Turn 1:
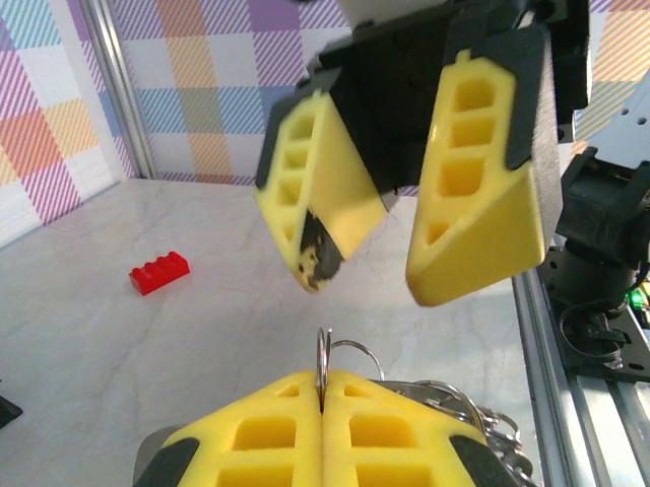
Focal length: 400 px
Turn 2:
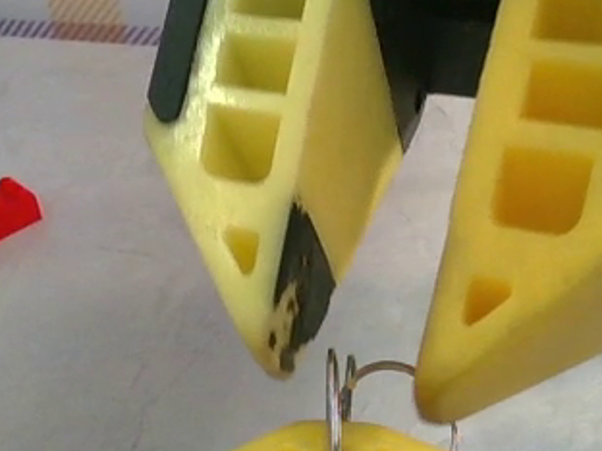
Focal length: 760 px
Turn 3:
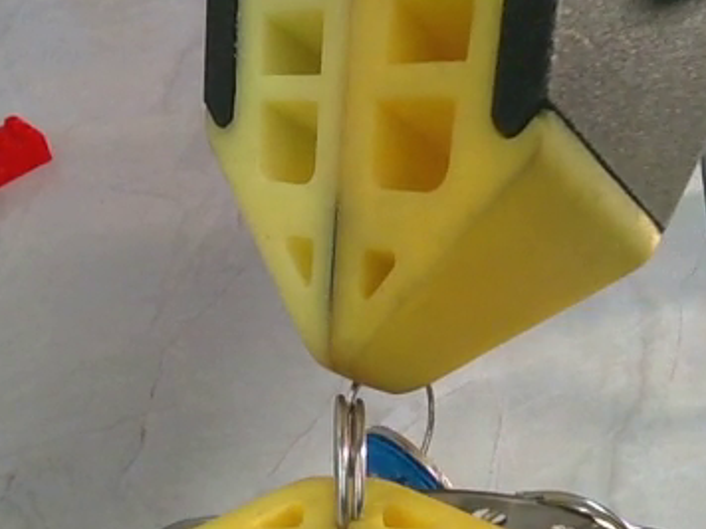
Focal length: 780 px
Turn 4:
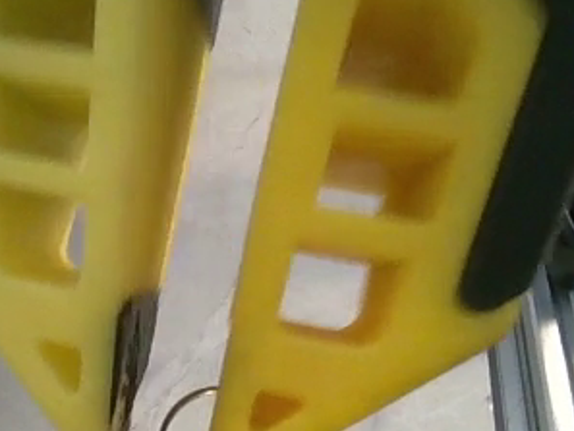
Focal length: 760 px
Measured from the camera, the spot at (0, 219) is 7.4 centimetres away.
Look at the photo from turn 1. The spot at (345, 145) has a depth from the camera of 13.8 centimetres.
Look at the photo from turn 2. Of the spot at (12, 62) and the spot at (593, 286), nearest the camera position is the spot at (593, 286).
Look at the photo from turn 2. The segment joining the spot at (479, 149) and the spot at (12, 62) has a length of 69.8 centimetres.
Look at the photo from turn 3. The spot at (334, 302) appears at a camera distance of 9.0 centimetres.
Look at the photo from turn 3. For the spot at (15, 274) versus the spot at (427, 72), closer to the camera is the spot at (427, 72).
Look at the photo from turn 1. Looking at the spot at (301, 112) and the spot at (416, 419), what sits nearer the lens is the spot at (416, 419).
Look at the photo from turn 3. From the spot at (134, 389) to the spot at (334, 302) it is 27.8 centimetres.
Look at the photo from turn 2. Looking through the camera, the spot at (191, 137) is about 10.5 centimetres away.
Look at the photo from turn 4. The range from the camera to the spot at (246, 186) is 40.6 centimetres.
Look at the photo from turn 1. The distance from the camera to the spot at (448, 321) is 40.3 centimetres.
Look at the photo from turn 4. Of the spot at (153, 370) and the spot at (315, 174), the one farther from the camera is the spot at (153, 370).
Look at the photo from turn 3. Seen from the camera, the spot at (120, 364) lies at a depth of 35.8 centimetres.
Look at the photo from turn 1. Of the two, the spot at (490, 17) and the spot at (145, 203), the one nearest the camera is the spot at (490, 17).
